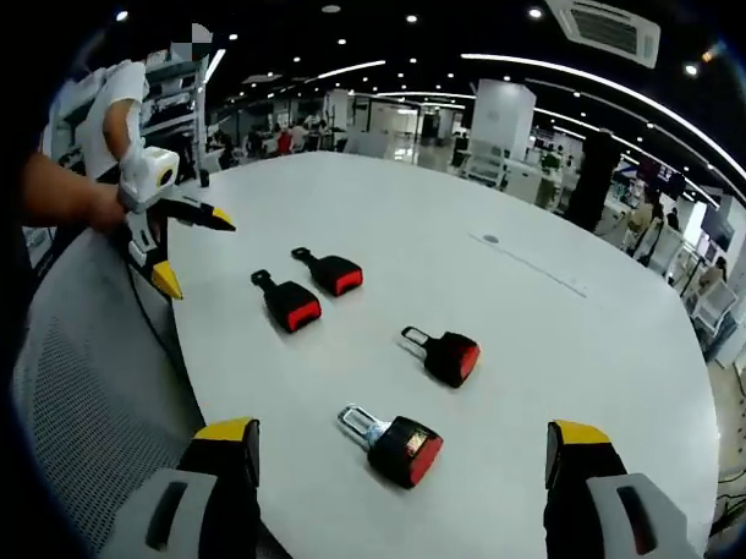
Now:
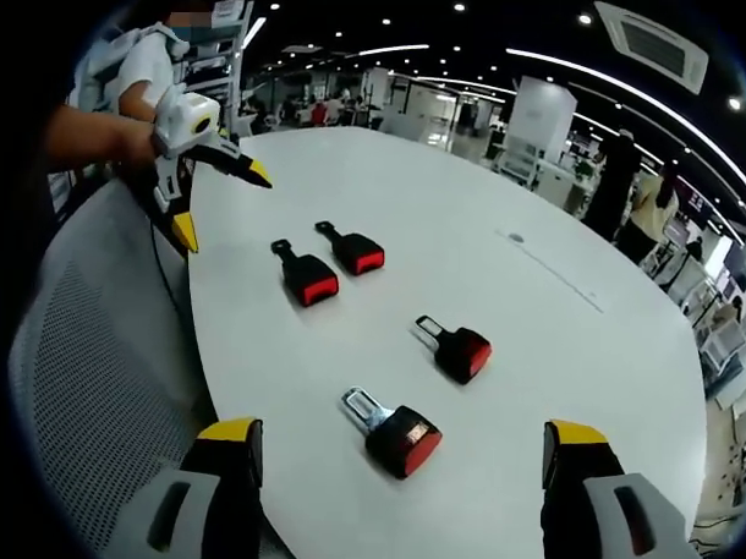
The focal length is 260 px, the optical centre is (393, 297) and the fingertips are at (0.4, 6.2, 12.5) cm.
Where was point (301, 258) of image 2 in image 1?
[281, 286]
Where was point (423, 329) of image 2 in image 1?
[409, 339]
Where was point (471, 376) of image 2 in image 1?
[463, 378]
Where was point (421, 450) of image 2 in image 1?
[423, 458]
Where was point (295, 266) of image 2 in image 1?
[276, 294]
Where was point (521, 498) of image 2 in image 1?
[526, 492]
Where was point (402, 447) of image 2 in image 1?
[404, 457]
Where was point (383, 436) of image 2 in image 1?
[384, 448]
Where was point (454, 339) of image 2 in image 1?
[441, 345]
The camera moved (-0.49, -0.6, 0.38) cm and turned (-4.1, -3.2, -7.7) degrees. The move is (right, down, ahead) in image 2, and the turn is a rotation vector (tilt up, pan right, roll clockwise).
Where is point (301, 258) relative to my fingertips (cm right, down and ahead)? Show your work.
Same point in image 1: (281, 286)
Lens distortion: small
With the camera's turn undone = (281, 286) rotated by (4.1, 3.2, 7.7) degrees = (301, 254)
Disparity in y = 254 − 258 = -4 px, too small to triangulate
Depth by eye ≈ 32.7 cm
Right of the camera ≈ -12.2 cm
Down from the camera ≈ -5.1 cm
From the fingertips = (right, down, depth) − fingertips = (-12.2, -5.1, 32.7) − (0.4, 6.2, 12.5) = (-12.6, -11.3, 20.2) cm
Between the fingers? no
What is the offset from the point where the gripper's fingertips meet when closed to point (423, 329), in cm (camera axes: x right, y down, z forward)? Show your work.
Same point in image 1: (409, 339)
Lens distortion: small
With the camera's turn undone = (409, 339) rotated by (4.1, 3.2, 7.7) degrees = (419, 323)
Disparity in y = 323 − 329 = -6 px, too small to triangulate
Depth by eye ≈ 30.5 cm
Right of the camera = (x − centre x) × depth ÷ focal length = (423 − 393) × 30.5 ÷ 260 = 3.5 cm
Down from the camera = (y − centre y) × depth ÷ focal length = (329 − 297) × 30.5 ÷ 260 = 3.8 cm
From the fingertips = (right, down, depth) − fingertips = (3.5, 3.8, 30.5) − (0.4, 6.2, 12.5) = (3.1, -2.4, 18.0) cm
Between the fingers? no
